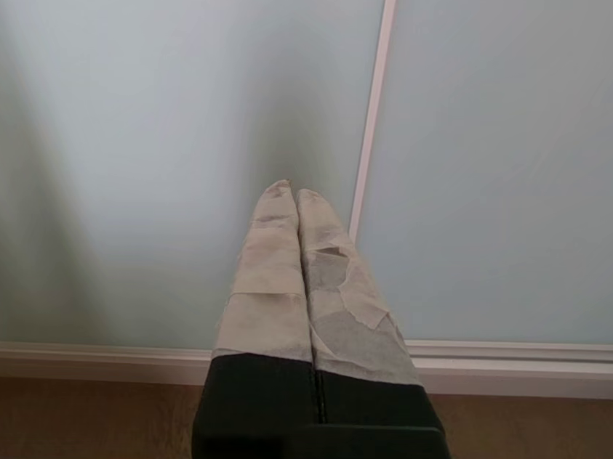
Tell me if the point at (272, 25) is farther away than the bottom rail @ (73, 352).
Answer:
no
